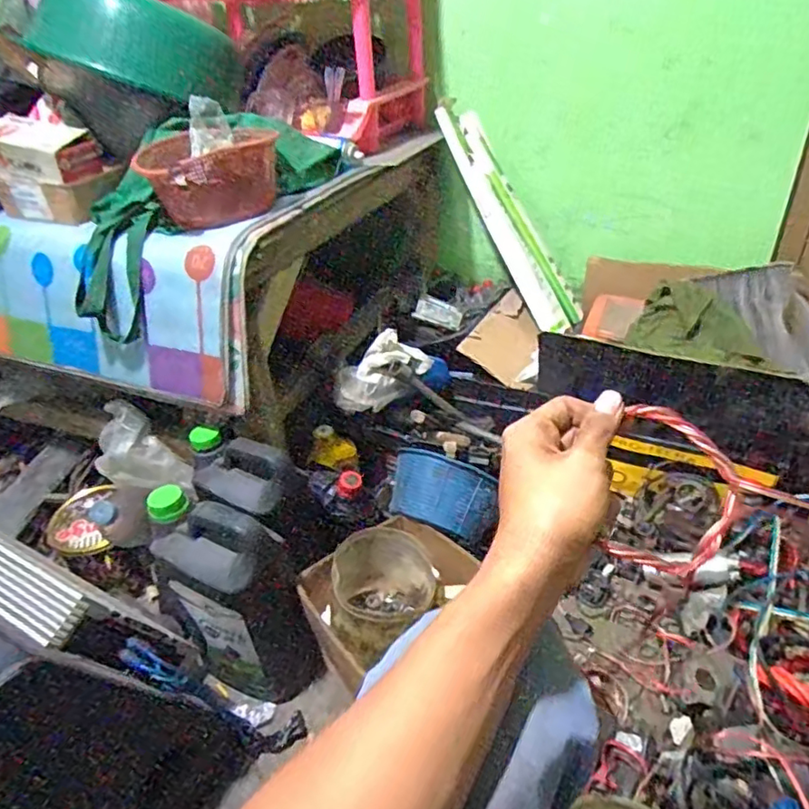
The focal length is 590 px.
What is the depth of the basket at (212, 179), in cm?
90.9
